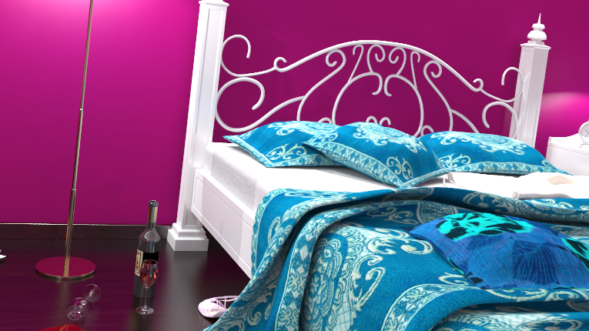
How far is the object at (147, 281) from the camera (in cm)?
208.3
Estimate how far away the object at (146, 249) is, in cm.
220.7
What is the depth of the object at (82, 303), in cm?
202.9
